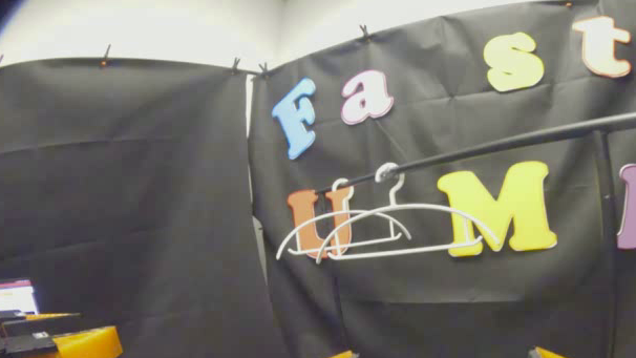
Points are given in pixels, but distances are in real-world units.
1. Length of the straight line joining pixel (x=303, y=112) and pixel (x=175, y=129)?
The real-world distance between pixel (x=303, y=112) and pixel (x=175, y=129) is approximately 0.62 metres.
2. Which is the closer of the two, pixel (x=416, y=135) or pixel (x=175, y=129)?
Of pixel (x=175, y=129) and pixel (x=416, y=135), the one nearer the lens is pixel (x=416, y=135).
3. i need the depth for pixel (x=565, y=66)
From where the picture was taken, pixel (x=565, y=66) is about 0.84 metres away.
4. Is the camera more than 1.6 metres away from pixel (x=581, y=323)? (yes/no)
No
5. For this image, determine the depth of pixel (x=261, y=332).
Pixel (x=261, y=332) is at a depth of 1.38 metres.
6. Estimate the distance from the camera to pixel (x=175, y=297).
The camera sees pixel (x=175, y=297) at a depth of 1.34 metres.
7. Camera-to-pixel (x=303, y=112) range?
Along the camera's viewing axis, pixel (x=303, y=112) is 1.46 metres out.
